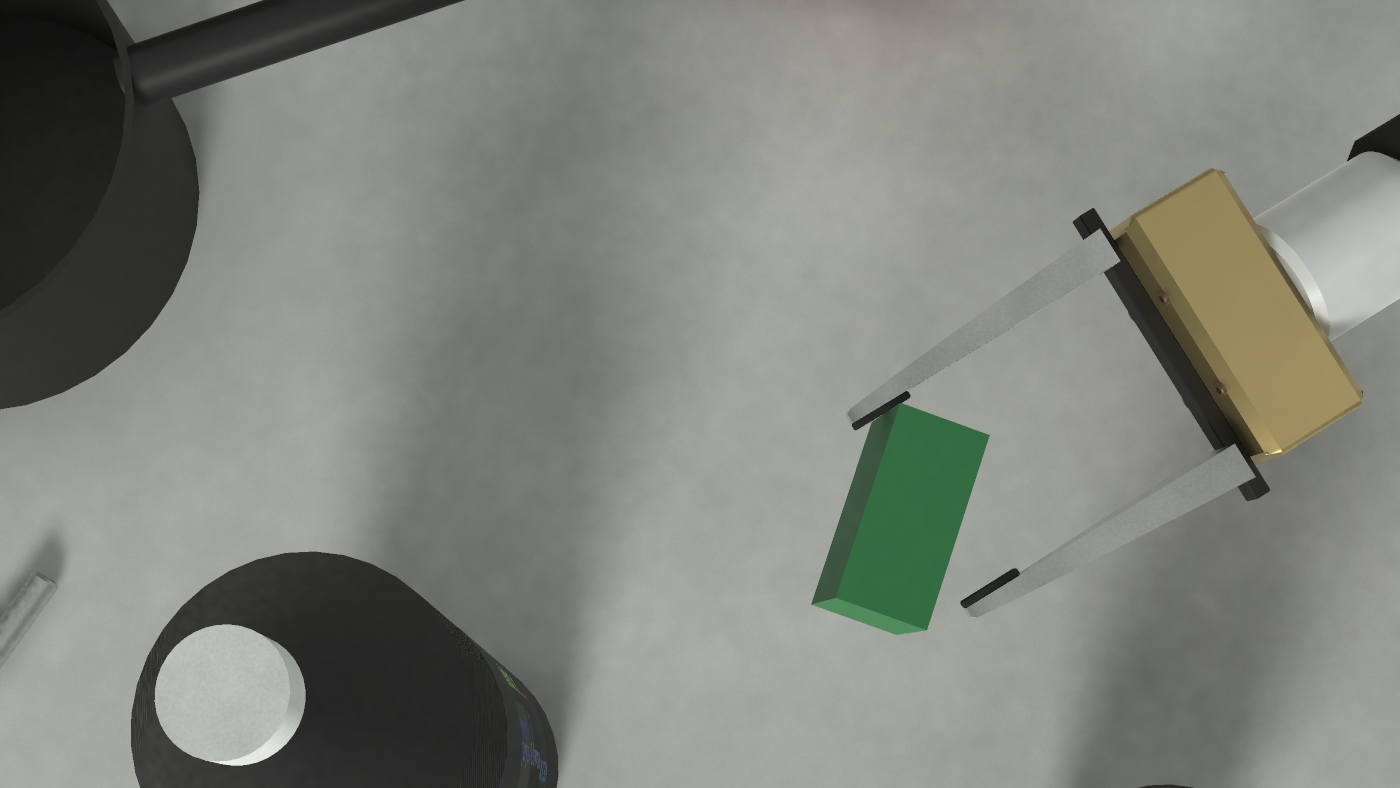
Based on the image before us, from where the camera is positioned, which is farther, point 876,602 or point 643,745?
point 643,745

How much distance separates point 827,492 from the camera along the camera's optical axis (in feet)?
2.542

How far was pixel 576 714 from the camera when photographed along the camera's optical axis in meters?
0.758

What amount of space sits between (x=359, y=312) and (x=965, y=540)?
0.248 meters

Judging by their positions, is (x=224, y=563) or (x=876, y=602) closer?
(x=876, y=602)

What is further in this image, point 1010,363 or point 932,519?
point 1010,363

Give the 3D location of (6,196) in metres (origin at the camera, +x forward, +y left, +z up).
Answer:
(0.808, 0.273, 0.078)

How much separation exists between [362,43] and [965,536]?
0.309 meters

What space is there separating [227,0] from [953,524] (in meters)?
0.390

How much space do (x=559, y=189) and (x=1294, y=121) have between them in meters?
0.289

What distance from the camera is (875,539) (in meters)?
0.624

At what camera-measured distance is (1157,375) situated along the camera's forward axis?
78.1cm

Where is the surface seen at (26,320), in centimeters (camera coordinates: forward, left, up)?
(71.3, 23.4, 2.5)

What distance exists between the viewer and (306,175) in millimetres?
811

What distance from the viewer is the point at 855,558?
0.622 m

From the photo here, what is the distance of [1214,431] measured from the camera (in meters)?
0.660

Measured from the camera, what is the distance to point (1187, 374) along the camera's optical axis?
0.662 metres
